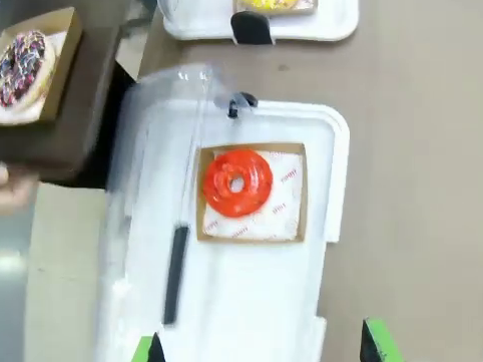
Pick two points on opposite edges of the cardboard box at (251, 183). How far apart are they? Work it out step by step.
Real span ≈ 13.1 cm
Opposite edges: (251, 143), (251, 243)
Span in pixels = 243 - 143 = 100 px
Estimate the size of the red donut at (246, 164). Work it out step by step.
Real span ≈ 8.9 cm
Opposite edges: (203, 183), (272, 183)
Span in pixels = 272 - 203 = 69 px
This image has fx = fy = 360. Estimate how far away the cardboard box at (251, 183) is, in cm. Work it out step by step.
Distance from the camera = focal length * real span / span in pixels = 360 * 13.1 / 100 = 47.2 cm
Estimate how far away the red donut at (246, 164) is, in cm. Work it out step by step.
Distance from the camera = focal length * real span / span in pixels = 360 * 8.9 / 69 = 46.4 cm
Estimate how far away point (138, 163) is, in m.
0.340
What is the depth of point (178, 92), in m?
0.329
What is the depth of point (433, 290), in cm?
44.7
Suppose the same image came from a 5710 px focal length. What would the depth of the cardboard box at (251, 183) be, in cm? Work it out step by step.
Distance from the camera = focal length * real span / span in pixels = 5710 * 13.1 / 100 = 748.0 cm
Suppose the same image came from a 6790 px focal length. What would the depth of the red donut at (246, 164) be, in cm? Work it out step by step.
Distance from the camera = focal length * real span / span in pixels = 6790 * 8.9 / 69 = 875.8 cm
